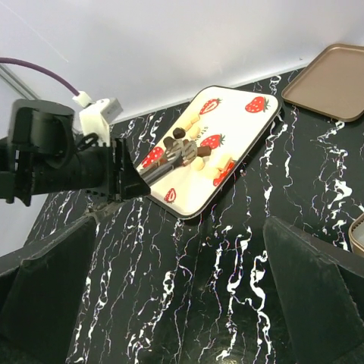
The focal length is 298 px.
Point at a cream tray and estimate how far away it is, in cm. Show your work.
Location: (244, 129)
Opposite edges: (158, 203), (250, 91)
Apparent span = sqrt((250 - 158)^2 + (203 - 91)^2) = 145 px
Physical span: about 35.7 cm
Depth = focal length * physical span / apparent span = 298 * 35.7 / 145 = 73.4 cm
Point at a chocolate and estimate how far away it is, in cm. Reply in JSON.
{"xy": [179, 134], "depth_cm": 77.0}
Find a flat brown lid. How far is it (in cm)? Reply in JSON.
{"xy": [353, 80], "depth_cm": 60.5}
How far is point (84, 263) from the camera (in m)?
0.133
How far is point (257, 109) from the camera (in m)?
0.692
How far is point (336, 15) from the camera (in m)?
0.628
